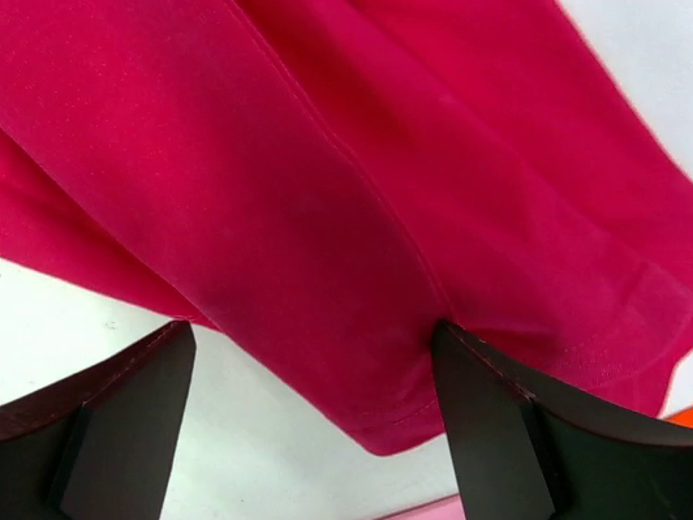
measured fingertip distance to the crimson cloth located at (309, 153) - 51 mm
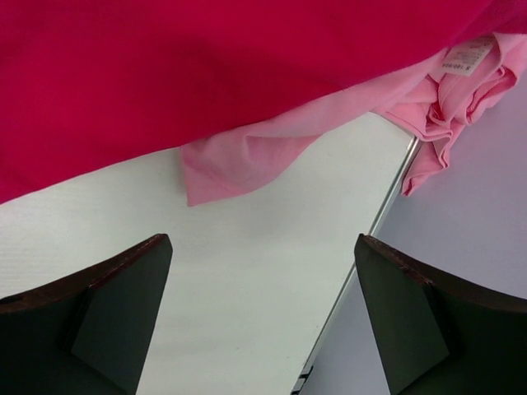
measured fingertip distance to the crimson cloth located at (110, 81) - 125 mm
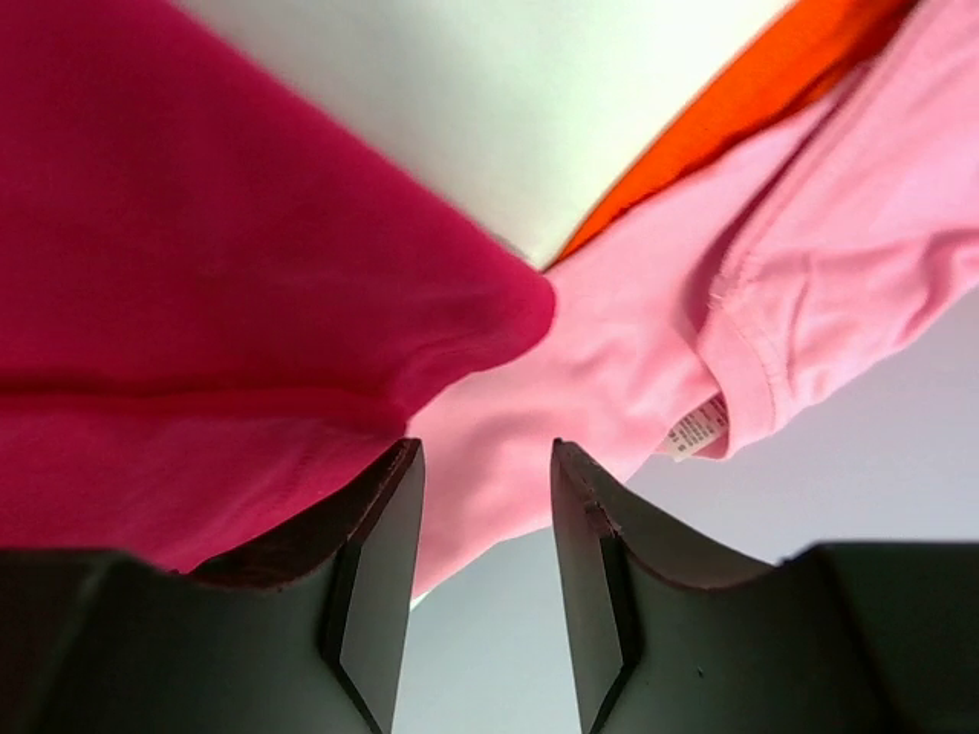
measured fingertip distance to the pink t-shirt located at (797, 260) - 130 mm
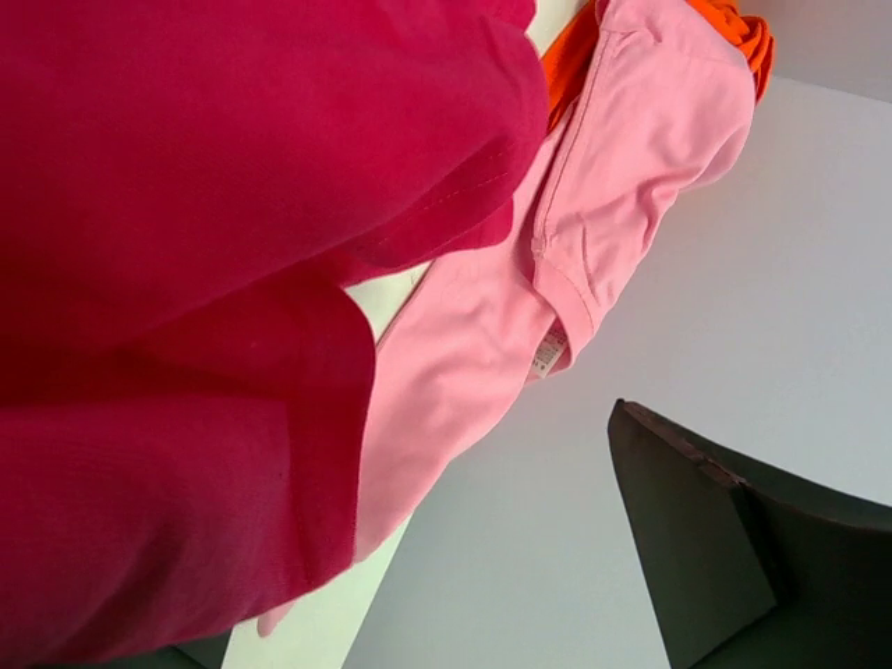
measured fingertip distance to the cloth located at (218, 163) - 84 mm
